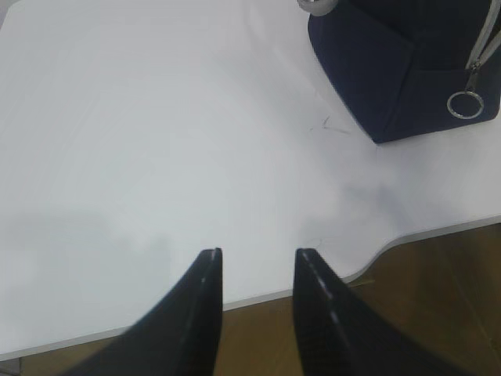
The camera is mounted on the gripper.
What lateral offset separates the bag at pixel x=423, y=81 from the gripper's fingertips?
0.167 m to the right
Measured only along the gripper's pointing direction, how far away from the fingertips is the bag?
0.293 m
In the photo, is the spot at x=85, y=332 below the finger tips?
yes
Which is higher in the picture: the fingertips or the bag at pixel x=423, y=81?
the bag at pixel x=423, y=81
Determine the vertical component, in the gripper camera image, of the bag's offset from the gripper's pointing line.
0.024 m up
